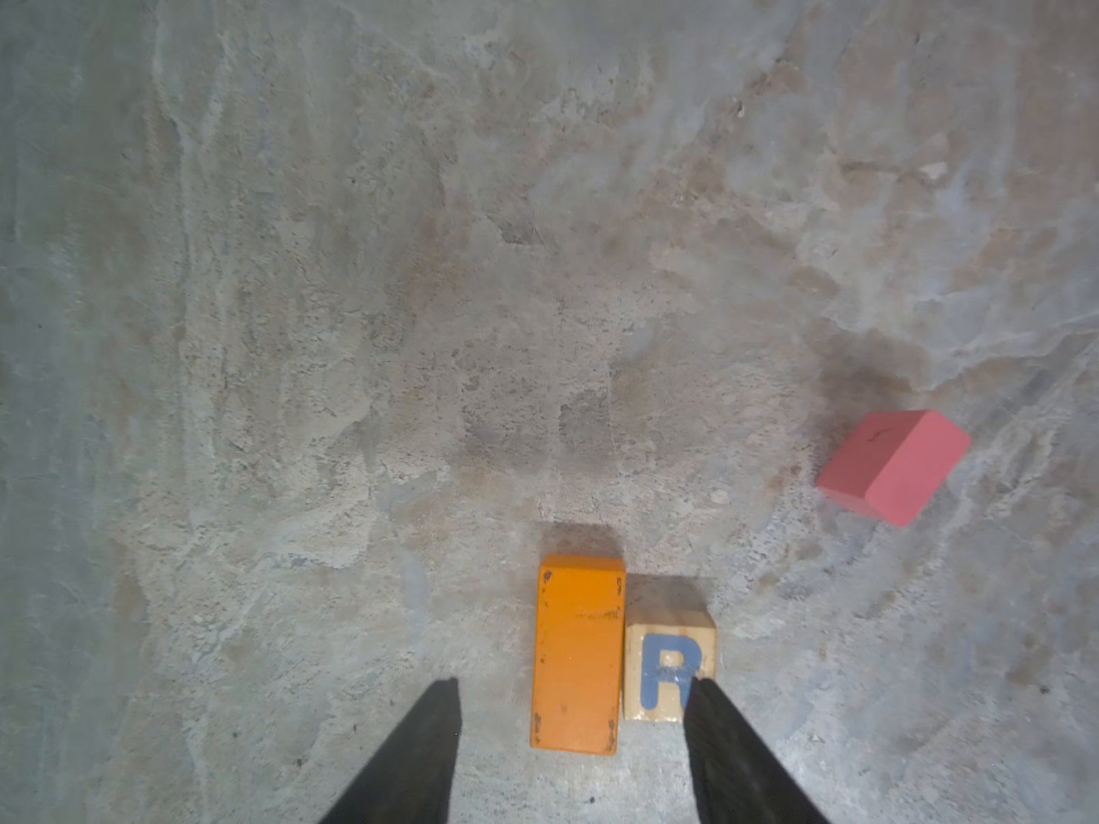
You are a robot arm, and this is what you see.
Prompt: To correct an aim that landed on the pink wooden block seen at (882, 476) when the tan lettered cube seen at (667, 636) was the target, which way in the image should it move, right or left?
Response: Left

Prompt: Using column numbers that increase to the right, is the column of the tan lettered cube seen at (667, 636) the smaller number compared with the pink wooden block seen at (882, 476)?
Response: Yes

